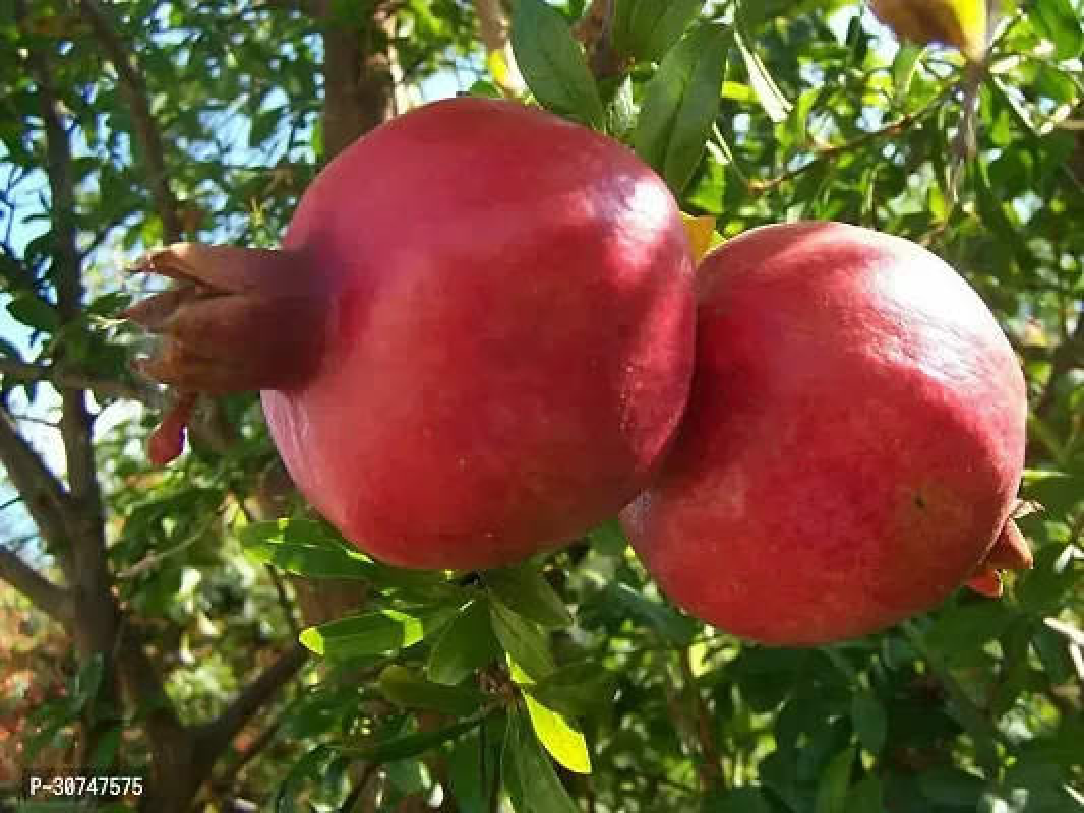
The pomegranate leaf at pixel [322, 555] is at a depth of 448 millimeters.
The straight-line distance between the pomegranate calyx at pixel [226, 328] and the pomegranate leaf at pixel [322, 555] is 124 millimeters.
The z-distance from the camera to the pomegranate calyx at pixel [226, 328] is 334 millimeters.
